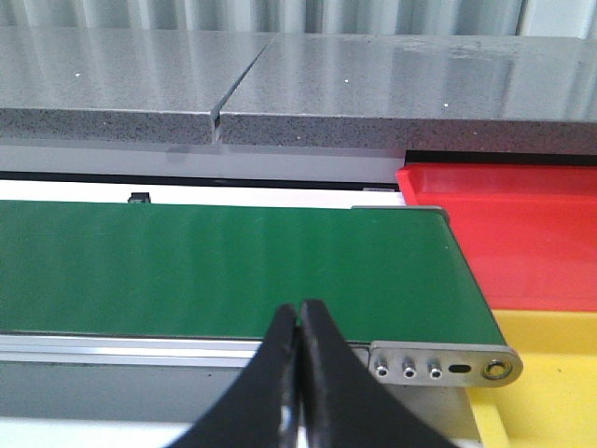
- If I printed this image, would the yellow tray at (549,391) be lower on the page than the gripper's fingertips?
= yes
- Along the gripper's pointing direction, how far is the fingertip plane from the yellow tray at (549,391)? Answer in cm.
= 14.8
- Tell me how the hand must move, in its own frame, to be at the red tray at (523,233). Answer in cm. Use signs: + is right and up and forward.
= 22.8, -11.5, 34.1
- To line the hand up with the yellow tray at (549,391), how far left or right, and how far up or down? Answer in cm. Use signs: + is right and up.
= 16.3, -14.6
